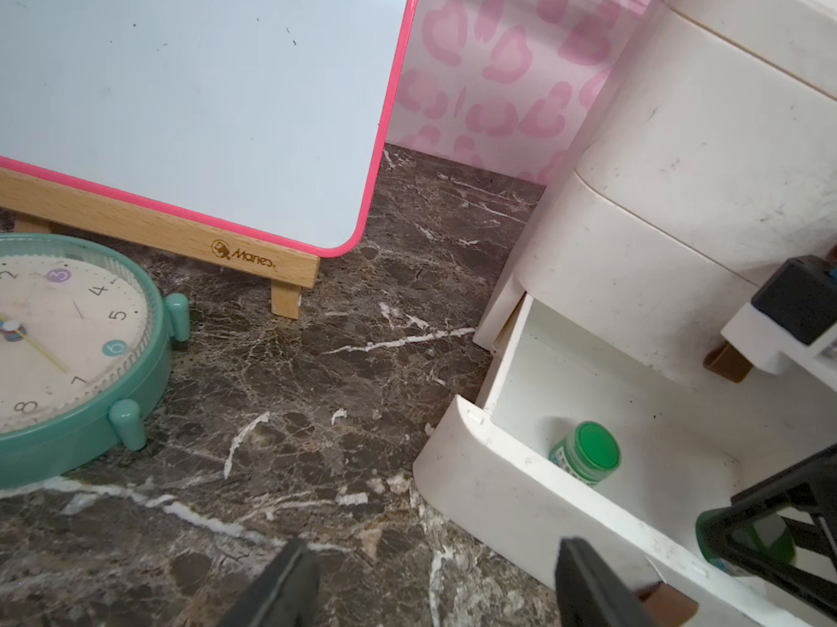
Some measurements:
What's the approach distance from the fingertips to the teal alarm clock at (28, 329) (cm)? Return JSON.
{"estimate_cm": 11.4}
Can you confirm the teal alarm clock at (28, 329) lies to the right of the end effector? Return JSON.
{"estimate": false}
